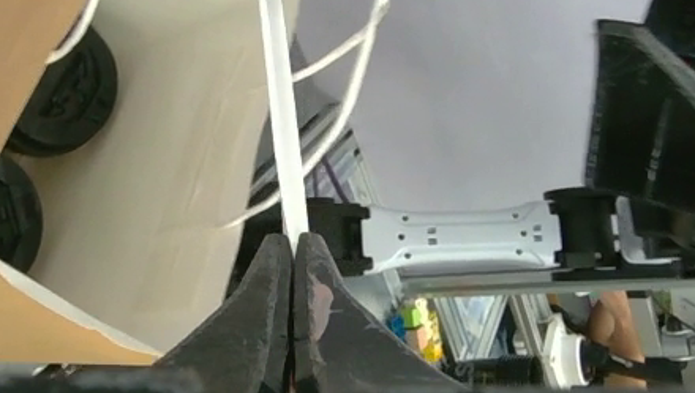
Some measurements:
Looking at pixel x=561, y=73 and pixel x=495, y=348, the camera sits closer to pixel x=561, y=73.
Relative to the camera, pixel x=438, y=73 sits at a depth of 34.2 in.
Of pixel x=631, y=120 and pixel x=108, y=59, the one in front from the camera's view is pixel x=631, y=120.
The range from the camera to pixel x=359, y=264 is 24.5 in.
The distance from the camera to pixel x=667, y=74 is 9.4 in.
